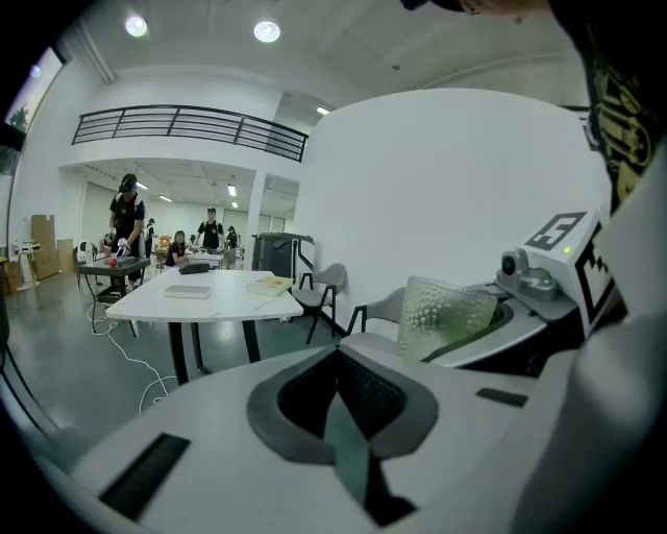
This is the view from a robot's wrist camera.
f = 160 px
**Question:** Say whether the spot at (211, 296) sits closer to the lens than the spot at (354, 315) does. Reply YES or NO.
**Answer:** YES

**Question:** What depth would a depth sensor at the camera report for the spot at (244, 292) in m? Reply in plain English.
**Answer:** Measured from the camera, the spot at (244, 292) is 0.64 metres away.

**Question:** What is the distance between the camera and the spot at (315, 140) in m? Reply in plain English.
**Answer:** Along the camera's viewing axis, the spot at (315, 140) is 2.68 metres out.

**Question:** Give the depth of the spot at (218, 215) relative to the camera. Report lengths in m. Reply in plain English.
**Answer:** In camera coordinates, the spot at (218, 215) has a depth of 5.11 metres.

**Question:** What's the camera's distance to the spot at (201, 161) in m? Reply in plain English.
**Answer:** Seen from the camera, the spot at (201, 161) lies at a depth of 2.13 metres.

